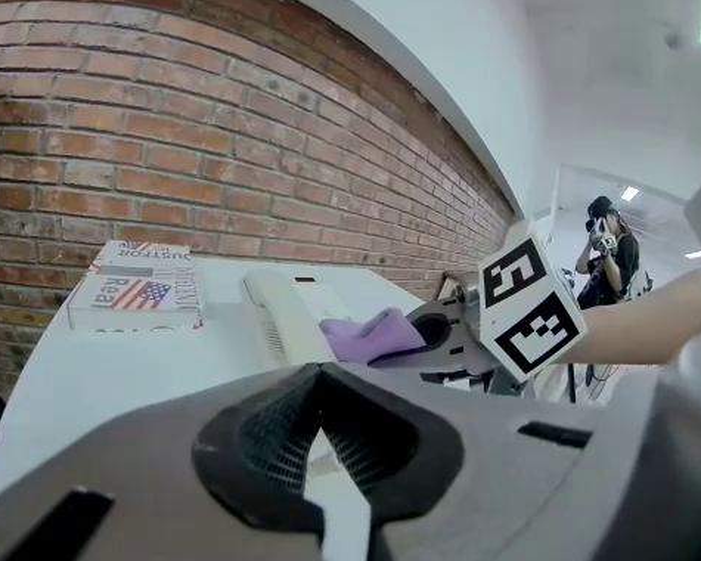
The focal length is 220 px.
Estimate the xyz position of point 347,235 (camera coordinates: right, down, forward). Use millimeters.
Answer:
(-8, -151, 742)

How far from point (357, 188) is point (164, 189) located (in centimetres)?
54.9

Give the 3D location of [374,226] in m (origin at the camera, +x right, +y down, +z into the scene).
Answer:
(0.089, -0.196, 0.808)

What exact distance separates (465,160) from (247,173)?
1145 mm

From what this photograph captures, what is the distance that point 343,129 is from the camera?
1.840 feet

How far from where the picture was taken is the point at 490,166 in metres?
1.13

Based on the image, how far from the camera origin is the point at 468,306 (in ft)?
0.65

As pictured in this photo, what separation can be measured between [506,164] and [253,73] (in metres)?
1.44

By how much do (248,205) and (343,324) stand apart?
39.8cm

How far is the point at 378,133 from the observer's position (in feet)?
2.12

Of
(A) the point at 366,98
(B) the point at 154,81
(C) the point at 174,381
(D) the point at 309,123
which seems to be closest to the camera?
(C) the point at 174,381

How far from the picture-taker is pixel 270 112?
1.378ft

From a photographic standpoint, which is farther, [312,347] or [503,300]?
[312,347]

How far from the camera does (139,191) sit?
0.32m

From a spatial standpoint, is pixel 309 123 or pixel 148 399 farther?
pixel 309 123

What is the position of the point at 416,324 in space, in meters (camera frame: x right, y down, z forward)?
(0.075, 0.049, 0.250)

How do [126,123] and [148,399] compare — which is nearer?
[148,399]

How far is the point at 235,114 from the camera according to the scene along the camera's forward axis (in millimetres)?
373

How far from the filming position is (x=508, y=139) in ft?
3.31

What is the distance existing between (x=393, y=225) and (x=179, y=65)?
838 mm

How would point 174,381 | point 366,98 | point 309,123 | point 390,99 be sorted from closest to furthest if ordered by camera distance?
point 174,381 < point 309,123 < point 366,98 < point 390,99

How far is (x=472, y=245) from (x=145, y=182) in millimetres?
1829

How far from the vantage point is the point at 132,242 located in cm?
31.4
